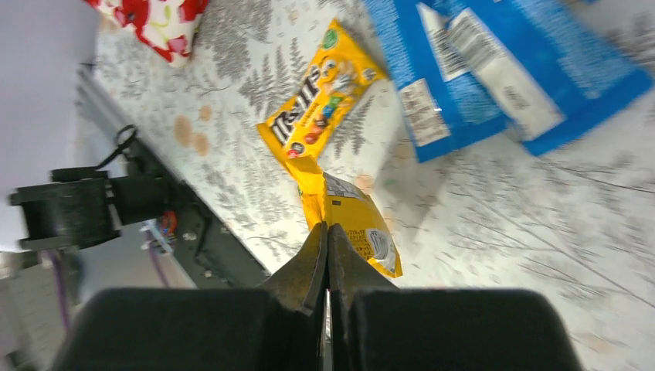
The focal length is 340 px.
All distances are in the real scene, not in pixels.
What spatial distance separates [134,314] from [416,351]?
2.7 centimetres

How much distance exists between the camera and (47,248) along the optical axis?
33.9 centimetres

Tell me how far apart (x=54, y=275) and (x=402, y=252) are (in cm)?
97.9

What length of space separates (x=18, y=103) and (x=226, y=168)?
0.45 m

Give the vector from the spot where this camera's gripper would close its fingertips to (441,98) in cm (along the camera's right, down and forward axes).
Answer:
(7.4, -7.8, 7.0)

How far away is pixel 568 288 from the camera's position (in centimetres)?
20.6

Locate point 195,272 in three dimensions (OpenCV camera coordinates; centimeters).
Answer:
(-18.0, 11.1, 44.5)

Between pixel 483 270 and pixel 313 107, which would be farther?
pixel 313 107

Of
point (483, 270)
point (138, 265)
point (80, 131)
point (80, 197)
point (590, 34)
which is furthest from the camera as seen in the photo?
point (80, 131)

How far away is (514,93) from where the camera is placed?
0.614 ft

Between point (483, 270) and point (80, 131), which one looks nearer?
point (483, 270)

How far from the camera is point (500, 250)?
8.89 inches

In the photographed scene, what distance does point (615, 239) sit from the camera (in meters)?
0.19

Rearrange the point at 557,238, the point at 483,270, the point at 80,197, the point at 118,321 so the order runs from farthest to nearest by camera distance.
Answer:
1. the point at 80,197
2. the point at 483,270
3. the point at 557,238
4. the point at 118,321

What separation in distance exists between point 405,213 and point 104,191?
33.0 cm

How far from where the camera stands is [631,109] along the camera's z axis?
0.578 ft

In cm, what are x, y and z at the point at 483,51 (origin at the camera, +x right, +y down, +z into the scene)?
(8.6, -7.7, 18.6)

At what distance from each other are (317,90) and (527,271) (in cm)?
19.6

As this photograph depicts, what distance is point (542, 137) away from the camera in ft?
0.64

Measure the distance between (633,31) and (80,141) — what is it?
77.8 cm

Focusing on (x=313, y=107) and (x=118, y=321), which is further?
(x=313, y=107)

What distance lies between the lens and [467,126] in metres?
0.22

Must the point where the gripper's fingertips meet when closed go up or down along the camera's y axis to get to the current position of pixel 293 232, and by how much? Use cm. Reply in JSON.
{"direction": "down", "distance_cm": 2.5}

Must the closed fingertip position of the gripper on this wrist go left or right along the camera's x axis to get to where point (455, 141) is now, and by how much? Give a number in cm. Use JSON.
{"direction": "right", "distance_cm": 8.5}

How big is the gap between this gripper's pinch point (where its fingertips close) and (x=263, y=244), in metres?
0.23

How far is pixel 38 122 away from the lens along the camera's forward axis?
0.58m

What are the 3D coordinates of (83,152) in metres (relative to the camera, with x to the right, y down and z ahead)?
(-0.471, -0.070, 0.628)
